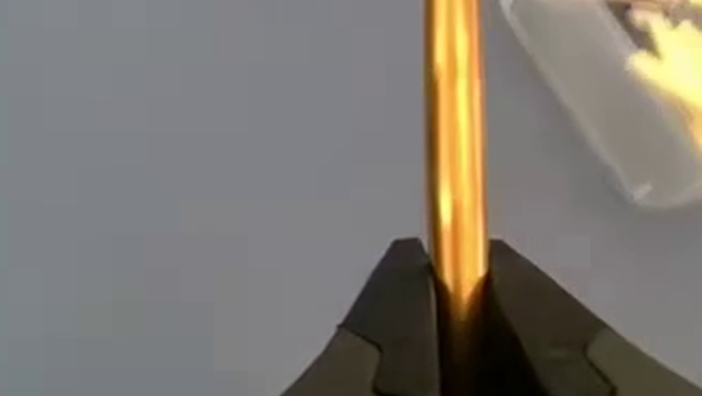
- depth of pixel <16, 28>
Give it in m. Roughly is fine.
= 0.39
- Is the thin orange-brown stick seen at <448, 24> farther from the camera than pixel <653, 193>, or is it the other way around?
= pixel <653, 193>
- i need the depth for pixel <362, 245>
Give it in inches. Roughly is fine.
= 15
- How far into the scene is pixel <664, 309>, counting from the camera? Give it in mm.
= 400
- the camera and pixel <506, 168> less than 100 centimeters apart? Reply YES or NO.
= YES
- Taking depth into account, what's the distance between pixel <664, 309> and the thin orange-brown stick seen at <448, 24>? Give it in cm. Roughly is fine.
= 36
